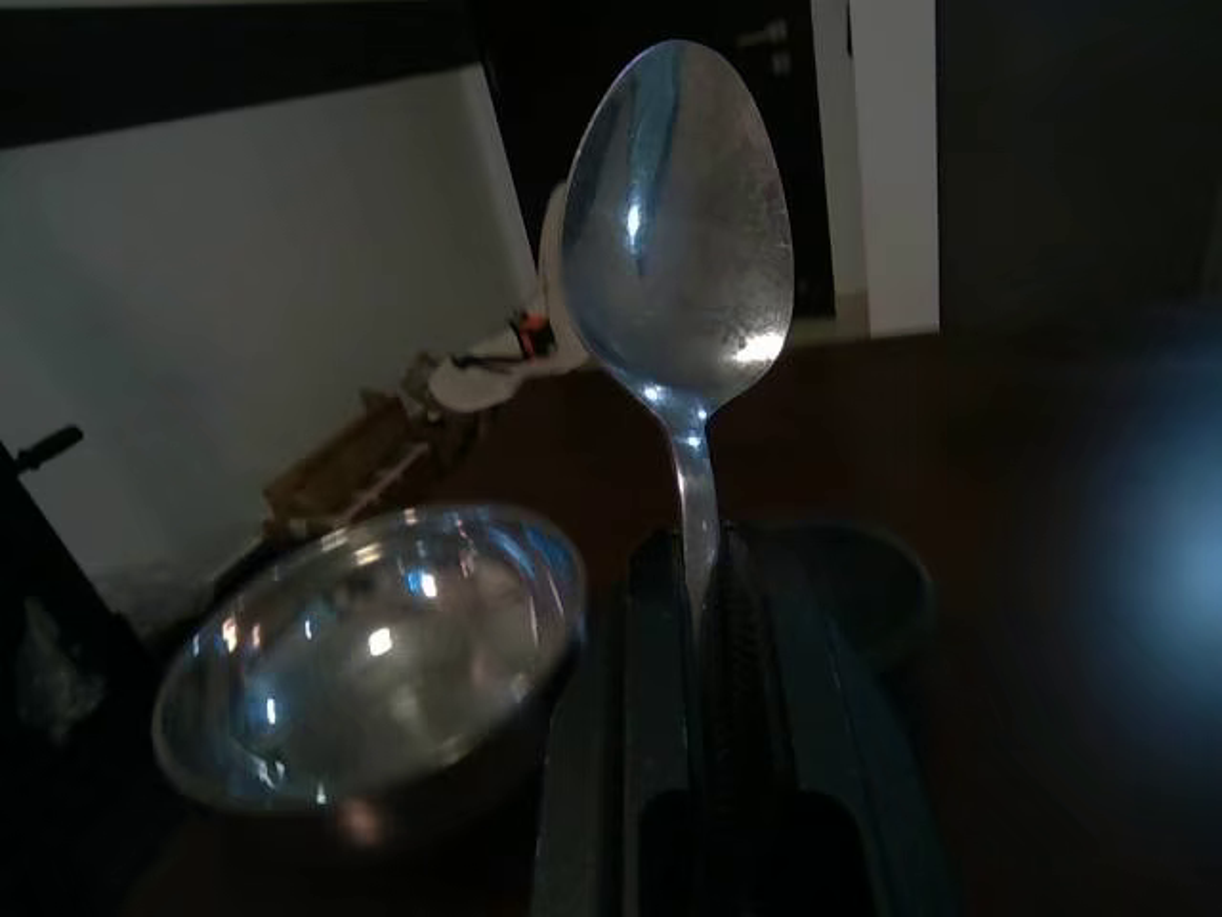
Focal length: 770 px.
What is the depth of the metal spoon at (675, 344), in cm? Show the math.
True size: about 3.2 cm
Edges: (591, 353), (784, 333)
Apparent size = sqrt((784 - 591)^2 + (353 - 333)^2) = 194 px
Distance from the camera = focal length * true size / apparent size = 770 * 3.2 / 194 = 12.7 cm
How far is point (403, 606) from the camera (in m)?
0.334
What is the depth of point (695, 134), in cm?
12.4
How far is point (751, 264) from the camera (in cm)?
12.6
